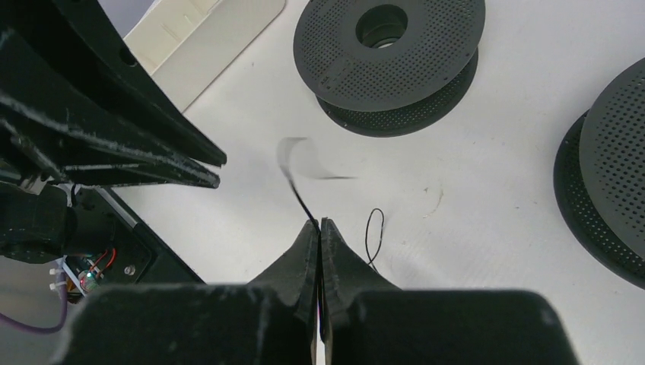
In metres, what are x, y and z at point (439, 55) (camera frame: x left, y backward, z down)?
(-0.115, -0.309, -0.120)

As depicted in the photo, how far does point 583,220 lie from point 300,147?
299 millimetres

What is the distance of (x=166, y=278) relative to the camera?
1.388ft

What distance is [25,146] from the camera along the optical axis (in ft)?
0.483

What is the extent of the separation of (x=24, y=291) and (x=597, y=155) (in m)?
0.743

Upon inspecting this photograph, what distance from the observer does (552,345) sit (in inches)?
1.10

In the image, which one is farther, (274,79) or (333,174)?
(274,79)

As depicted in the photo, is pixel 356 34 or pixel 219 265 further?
pixel 219 265

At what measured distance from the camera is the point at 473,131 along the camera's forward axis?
0.346 m

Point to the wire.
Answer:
[303,201]

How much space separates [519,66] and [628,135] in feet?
0.461

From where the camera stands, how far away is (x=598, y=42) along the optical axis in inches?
12.96

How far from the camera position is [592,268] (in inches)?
11.03

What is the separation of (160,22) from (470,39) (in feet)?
1.387

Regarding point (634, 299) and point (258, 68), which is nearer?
point (634, 299)

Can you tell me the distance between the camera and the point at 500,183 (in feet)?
1.060

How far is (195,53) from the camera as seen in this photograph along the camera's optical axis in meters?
0.437

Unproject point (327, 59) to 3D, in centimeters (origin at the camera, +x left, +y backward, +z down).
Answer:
(-0.9, -35.0, -13.1)
